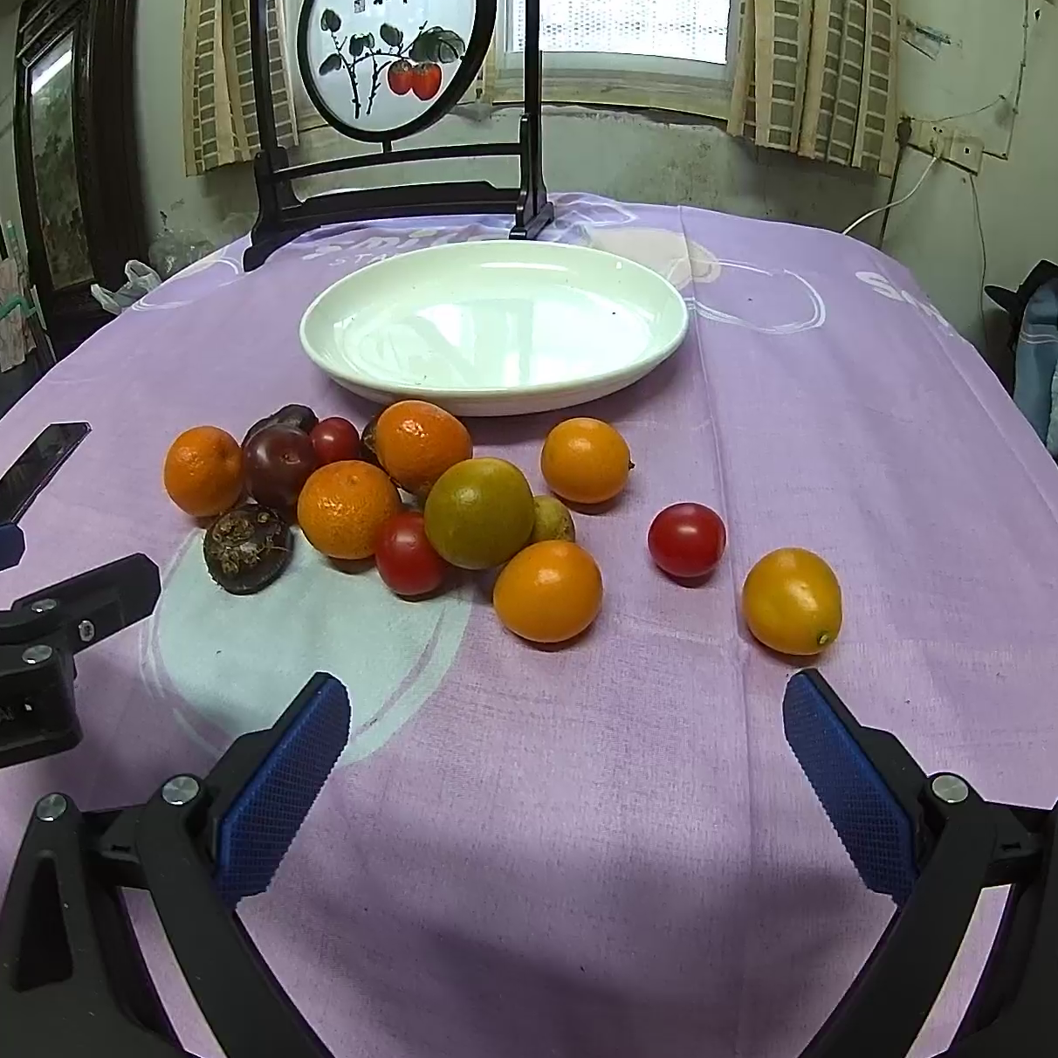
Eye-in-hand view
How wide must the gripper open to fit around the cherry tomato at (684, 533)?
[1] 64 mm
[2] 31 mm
2
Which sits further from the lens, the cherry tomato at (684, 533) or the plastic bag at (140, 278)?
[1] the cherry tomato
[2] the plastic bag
2
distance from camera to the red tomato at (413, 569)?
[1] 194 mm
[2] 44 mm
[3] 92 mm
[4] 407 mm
1
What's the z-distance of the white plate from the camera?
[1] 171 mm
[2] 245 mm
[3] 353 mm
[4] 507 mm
3
